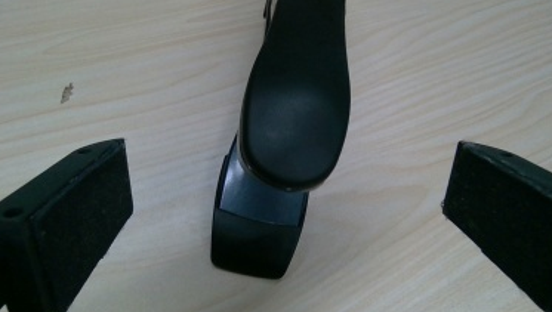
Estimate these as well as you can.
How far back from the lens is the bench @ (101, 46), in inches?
8.6 inches.
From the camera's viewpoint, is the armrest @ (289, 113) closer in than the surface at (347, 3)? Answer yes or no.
Yes.
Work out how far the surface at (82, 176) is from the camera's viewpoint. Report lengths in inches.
Somewhere near 2.7 inches.
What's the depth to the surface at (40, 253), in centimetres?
I'd say 5.8 centimetres.
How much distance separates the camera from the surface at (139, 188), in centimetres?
I'd estimate 17.9 centimetres.
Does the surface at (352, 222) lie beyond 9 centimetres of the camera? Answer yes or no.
Yes.
